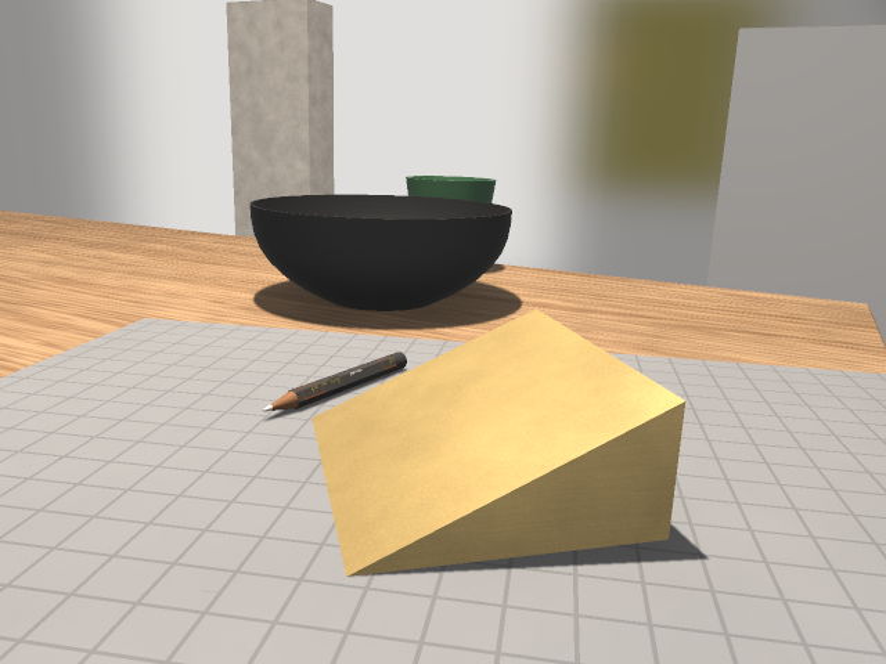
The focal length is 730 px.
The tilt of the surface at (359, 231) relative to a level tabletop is 86°.
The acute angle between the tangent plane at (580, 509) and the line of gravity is 0°.
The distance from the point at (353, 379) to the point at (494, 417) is 108 mm.
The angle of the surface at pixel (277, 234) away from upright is 9°.
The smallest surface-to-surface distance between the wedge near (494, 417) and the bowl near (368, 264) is 135 mm.
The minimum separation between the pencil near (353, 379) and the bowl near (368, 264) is 83 mm.
